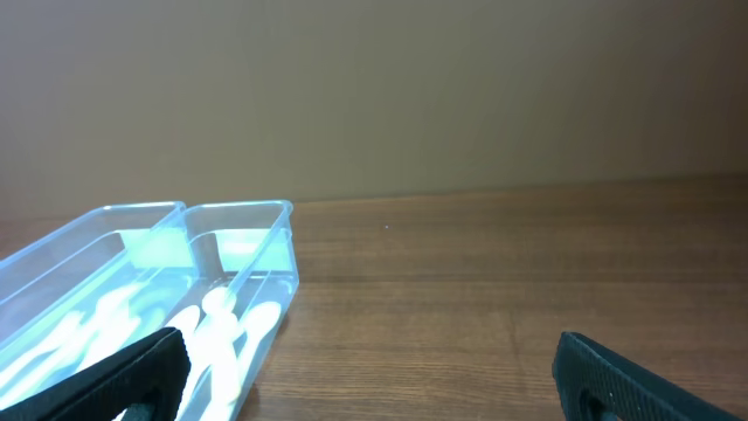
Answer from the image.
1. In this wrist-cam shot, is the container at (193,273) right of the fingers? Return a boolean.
false
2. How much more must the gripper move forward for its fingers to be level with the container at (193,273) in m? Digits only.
0.321
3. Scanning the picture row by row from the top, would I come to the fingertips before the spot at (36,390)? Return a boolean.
true
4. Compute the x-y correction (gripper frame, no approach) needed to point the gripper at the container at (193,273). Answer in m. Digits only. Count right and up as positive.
[-0.223, -0.196]
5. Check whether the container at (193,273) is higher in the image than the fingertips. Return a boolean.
true
